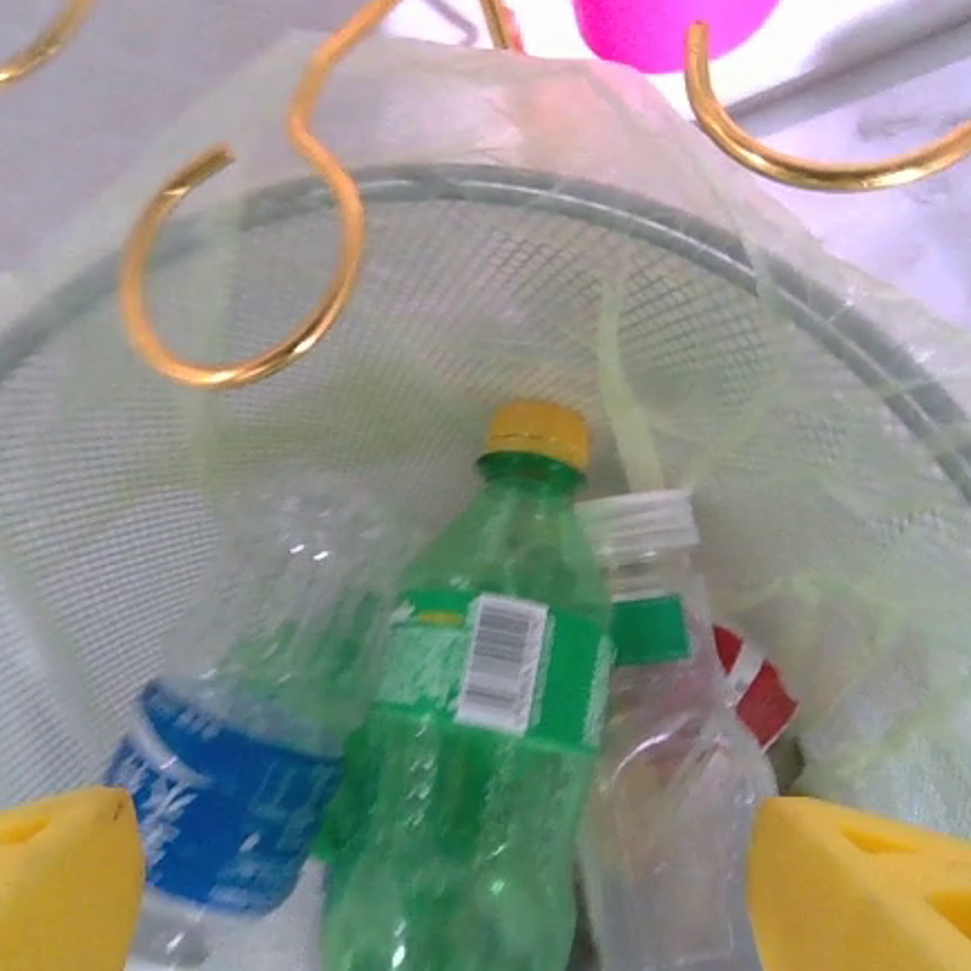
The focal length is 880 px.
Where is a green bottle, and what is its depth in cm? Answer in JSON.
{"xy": [474, 784], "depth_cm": 20.5}
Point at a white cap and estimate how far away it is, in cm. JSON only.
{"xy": [641, 525], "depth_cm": 24.8}
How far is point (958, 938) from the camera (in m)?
0.062
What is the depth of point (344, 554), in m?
0.258
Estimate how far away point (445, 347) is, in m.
0.229
